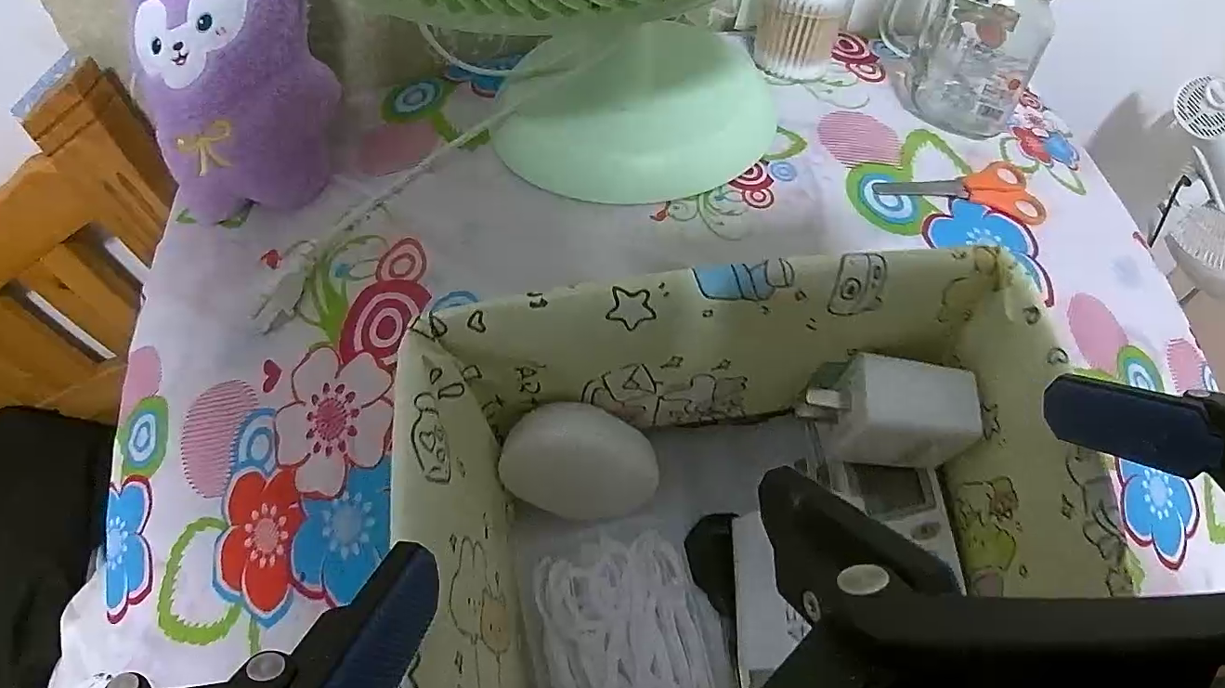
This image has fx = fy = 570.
Is the right half of the image free of the white charger block at 905,408?
no
Which side, left or right, should the arm veer to deliberately nudge the white charger block at 905,408?
right
